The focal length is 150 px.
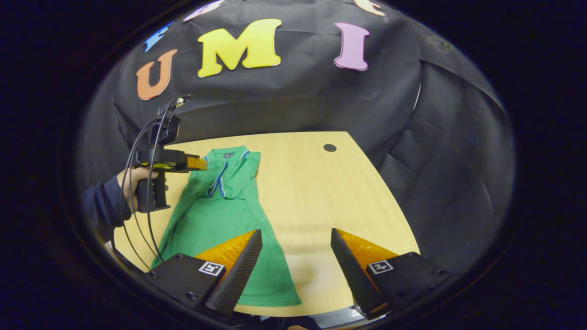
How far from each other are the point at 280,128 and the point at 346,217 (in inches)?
20.22

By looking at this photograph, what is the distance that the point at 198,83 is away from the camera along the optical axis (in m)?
0.419

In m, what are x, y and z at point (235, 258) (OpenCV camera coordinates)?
(-0.044, 0.077, 0.085)

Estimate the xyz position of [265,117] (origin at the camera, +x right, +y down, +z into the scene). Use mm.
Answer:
(-124, -258, 604)

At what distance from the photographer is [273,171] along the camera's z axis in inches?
18.51

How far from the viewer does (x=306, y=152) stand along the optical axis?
1.825ft

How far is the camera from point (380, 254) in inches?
3.16

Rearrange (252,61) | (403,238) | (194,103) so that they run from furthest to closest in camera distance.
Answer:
(194,103)
(252,61)
(403,238)

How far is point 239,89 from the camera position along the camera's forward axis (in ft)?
1.591

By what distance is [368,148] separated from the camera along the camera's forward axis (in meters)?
0.772

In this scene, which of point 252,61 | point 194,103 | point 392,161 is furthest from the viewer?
point 392,161

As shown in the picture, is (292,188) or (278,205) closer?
(278,205)

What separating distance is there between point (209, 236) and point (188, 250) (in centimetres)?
8.1

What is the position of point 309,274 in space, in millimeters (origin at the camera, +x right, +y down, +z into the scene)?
(31, 246, 227)

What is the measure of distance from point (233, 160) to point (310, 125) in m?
0.389

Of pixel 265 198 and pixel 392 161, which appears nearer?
pixel 265 198

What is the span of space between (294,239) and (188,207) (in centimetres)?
31.3

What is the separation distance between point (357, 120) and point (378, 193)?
0.439 meters

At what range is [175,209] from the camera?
1.045 feet

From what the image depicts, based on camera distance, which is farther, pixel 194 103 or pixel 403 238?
pixel 194 103

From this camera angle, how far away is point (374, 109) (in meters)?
0.590

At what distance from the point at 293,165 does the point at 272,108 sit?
30.2cm

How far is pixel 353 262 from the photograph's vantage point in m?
0.078
